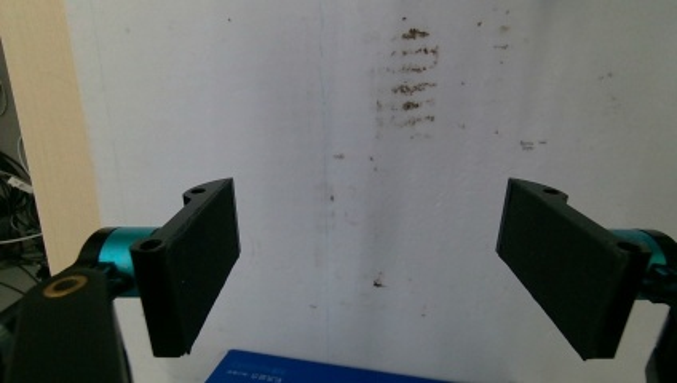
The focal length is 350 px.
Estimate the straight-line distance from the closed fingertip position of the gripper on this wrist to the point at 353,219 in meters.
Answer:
0.146

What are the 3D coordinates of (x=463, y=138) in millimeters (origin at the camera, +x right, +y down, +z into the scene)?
(84, -36, 232)

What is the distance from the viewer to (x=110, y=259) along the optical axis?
7.7 cm

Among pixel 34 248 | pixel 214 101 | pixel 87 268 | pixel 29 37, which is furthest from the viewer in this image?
pixel 34 248

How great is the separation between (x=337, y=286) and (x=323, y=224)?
0.171 feet

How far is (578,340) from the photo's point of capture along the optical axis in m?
0.075

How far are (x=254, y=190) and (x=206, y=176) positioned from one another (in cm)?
4.1

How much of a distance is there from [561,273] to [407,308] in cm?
20.0

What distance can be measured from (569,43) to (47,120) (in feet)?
1.360

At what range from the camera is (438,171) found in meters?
0.240

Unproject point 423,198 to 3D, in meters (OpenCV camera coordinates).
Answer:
(0.060, 0.005, 0.246)

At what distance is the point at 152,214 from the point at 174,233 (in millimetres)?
249

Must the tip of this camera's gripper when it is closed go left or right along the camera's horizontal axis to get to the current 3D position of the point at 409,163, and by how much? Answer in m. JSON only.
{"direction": "right", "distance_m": 0.040}

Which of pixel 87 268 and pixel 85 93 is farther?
pixel 85 93

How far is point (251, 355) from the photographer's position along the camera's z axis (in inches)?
11.85

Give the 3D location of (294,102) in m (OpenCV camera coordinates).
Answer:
(-0.032, -0.063, 0.248)

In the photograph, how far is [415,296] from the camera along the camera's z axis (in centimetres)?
26.4

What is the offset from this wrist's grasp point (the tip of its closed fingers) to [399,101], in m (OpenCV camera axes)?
(0.032, -0.069, 0.121)

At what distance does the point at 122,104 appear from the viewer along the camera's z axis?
0.273 m

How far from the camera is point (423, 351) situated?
273mm

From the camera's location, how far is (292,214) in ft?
0.876

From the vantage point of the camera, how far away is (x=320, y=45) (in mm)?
236

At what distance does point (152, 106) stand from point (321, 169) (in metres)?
0.143

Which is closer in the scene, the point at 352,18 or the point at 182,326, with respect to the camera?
the point at 182,326

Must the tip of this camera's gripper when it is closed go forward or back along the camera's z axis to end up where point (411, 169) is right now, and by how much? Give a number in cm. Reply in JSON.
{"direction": "forward", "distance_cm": 13.0}

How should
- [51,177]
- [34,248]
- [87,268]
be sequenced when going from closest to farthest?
[87,268] < [51,177] < [34,248]

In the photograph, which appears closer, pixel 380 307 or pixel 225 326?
pixel 380 307
